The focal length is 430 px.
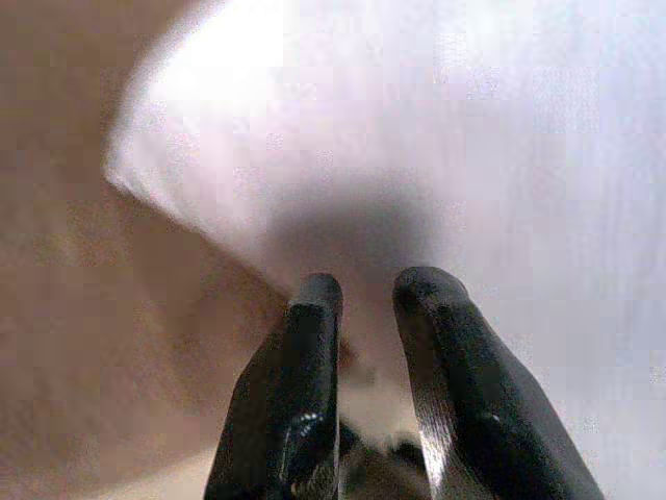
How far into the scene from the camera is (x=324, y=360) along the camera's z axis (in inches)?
2.65

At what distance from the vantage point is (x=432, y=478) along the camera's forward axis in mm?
79

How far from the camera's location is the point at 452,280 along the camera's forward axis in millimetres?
85

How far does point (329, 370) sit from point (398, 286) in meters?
0.033

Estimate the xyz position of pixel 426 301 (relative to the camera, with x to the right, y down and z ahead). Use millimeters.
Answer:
(17, 9, 78)

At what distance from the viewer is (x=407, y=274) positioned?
92 mm

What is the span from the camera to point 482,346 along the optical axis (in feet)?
0.217

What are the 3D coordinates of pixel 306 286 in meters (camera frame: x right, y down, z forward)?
(-0.006, 0.008, 0.091)

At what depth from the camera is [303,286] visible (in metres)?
0.092

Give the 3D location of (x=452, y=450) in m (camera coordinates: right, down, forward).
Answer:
(0.018, 0.030, 0.063)

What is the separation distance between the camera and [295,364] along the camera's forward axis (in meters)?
0.066

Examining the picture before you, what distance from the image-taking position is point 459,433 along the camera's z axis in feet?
0.198

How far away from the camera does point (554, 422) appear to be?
0.061 metres
